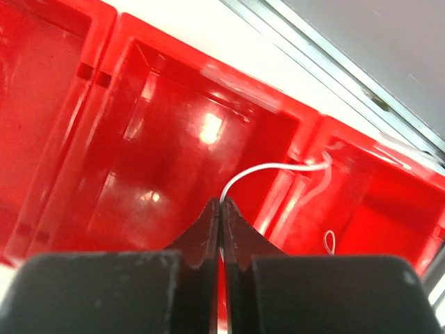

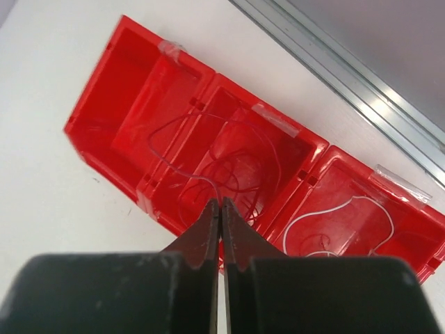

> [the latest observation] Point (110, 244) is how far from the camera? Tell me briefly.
Looking through the camera, point (110, 244) is about 14.8 inches away.
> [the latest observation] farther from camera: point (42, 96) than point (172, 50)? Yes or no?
yes
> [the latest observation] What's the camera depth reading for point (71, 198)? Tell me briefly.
The distance from the camera to point (71, 198) is 15.4 inches.
